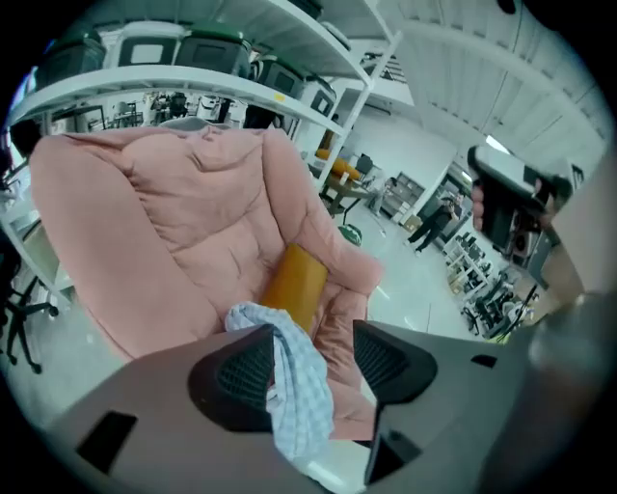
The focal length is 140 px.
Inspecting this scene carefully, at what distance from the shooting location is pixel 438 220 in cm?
220.2

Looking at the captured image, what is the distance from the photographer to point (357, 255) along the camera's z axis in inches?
22.42

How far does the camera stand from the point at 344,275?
574 mm

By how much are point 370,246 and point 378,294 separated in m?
0.901

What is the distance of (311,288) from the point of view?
0.469 m

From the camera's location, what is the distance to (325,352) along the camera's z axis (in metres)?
0.412

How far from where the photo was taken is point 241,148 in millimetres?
287

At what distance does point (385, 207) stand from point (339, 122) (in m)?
2.958

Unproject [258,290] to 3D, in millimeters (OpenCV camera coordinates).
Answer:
(-159, 132, 431)

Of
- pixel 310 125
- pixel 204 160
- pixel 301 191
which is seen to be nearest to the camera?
pixel 204 160

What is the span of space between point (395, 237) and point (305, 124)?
2760 mm

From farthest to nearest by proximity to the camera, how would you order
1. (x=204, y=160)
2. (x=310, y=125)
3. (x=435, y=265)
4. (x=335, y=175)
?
(x=435, y=265)
(x=335, y=175)
(x=310, y=125)
(x=204, y=160)

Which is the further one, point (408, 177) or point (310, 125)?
point (408, 177)

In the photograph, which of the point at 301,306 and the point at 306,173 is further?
the point at 306,173

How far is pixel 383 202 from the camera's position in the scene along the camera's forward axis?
4027mm

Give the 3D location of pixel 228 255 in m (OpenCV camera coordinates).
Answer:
(-0.202, 0.016, 0.332)

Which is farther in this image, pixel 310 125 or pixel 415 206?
pixel 415 206

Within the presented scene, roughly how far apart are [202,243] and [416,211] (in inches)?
197.42

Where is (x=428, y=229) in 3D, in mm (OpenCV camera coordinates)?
(2403, -398, 2445)

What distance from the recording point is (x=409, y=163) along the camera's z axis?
3210 mm

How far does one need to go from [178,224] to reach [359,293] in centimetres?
64.3

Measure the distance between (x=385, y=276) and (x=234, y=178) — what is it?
1.808 m

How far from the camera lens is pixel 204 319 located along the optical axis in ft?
0.845
